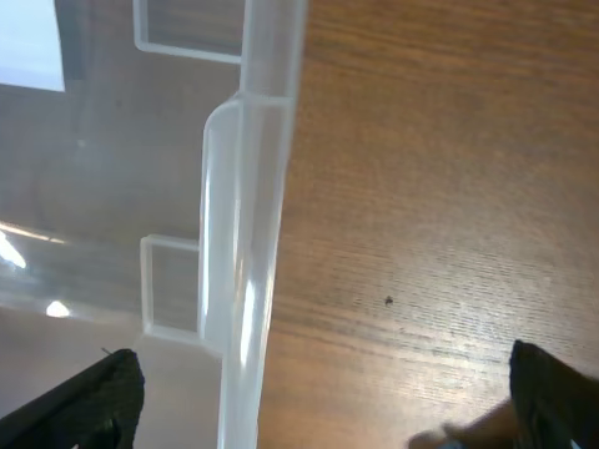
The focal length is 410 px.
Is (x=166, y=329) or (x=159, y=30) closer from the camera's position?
(x=159, y=30)

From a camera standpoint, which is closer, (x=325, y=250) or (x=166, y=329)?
(x=325, y=250)

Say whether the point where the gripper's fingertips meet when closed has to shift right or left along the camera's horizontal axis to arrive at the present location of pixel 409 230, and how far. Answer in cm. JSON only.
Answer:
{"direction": "right", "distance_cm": 6.0}

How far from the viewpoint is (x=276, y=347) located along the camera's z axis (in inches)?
10.52

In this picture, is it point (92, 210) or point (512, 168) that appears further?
point (92, 210)

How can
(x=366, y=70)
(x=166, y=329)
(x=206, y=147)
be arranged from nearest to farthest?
(x=366, y=70)
(x=206, y=147)
(x=166, y=329)

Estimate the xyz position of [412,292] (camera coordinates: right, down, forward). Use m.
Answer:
(0.068, 0.041, 0.241)

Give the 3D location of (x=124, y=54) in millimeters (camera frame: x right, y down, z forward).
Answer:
(-90, -87, 208)

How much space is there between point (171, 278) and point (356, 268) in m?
0.115

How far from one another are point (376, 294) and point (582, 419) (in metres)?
0.177

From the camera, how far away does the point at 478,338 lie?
0.814 feet

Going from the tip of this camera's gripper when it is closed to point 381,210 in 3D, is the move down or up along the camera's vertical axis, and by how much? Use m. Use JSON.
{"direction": "up", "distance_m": 0.042}

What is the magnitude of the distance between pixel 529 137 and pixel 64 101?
24.6 centimetres

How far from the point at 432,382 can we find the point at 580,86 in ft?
0.631

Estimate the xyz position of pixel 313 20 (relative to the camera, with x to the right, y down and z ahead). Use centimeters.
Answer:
(0.7, -9.8, 19.3)

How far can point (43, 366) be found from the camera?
298 millimetres

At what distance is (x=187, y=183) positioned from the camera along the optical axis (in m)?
0.230

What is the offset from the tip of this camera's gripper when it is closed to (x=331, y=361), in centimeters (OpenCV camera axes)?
(1.9, 5.6, 17.2)

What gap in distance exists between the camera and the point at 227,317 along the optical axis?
26.3cm

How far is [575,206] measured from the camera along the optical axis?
21.1 centimetres

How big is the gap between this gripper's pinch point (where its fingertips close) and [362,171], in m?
0.141

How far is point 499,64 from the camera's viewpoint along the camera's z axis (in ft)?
0.623

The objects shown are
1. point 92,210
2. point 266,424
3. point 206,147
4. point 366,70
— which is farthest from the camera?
point 266,424

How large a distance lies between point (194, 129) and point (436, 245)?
0.148 metres

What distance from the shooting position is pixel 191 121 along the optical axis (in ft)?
0.712

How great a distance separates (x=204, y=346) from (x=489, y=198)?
20.1 cm

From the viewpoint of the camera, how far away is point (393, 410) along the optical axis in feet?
0.909
